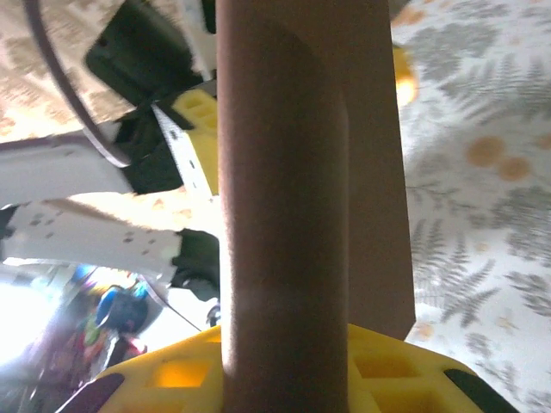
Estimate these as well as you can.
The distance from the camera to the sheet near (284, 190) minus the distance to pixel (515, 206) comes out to -27.8 cm.
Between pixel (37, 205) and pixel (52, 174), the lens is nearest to pixel (52, 174).
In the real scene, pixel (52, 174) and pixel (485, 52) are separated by 53.3 cm, point to point.
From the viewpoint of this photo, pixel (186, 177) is 18.1 cm away.
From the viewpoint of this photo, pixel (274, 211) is 5.2 cm away.
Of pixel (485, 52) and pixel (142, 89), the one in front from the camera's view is pixel (142, 89).
